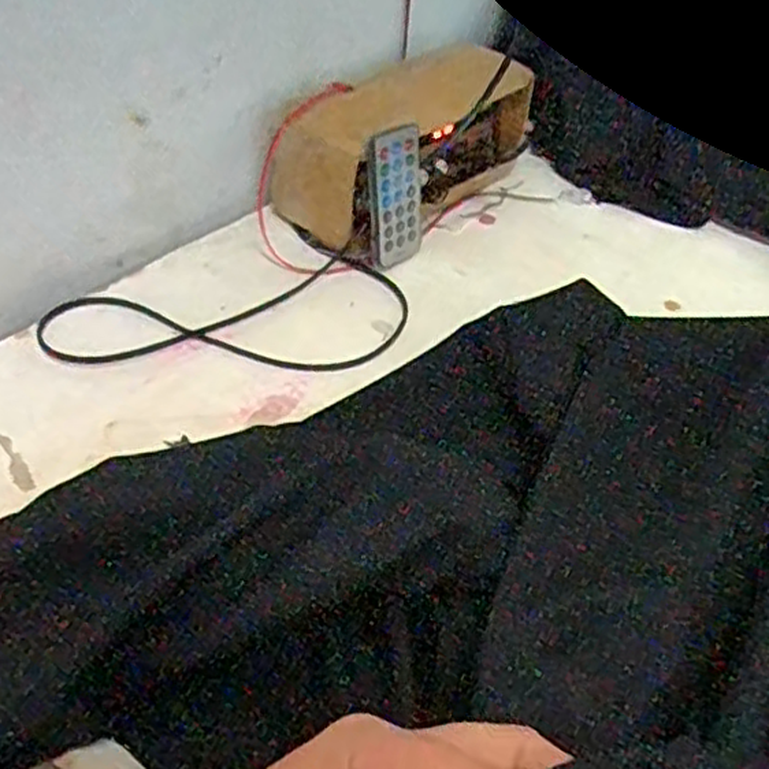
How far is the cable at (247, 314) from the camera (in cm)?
47.3
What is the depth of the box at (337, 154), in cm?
56.2
